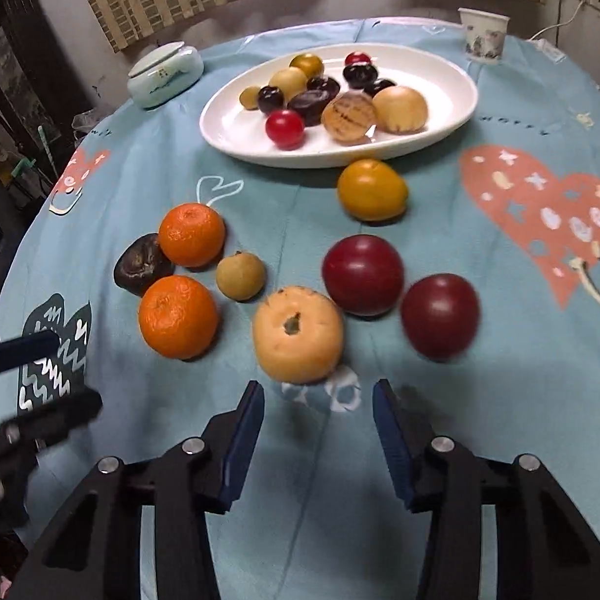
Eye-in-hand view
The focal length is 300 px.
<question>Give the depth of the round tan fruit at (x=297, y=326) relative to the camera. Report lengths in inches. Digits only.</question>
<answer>5.2</answer>
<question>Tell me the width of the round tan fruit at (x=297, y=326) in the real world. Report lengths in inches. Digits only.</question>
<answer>1.6</answer>
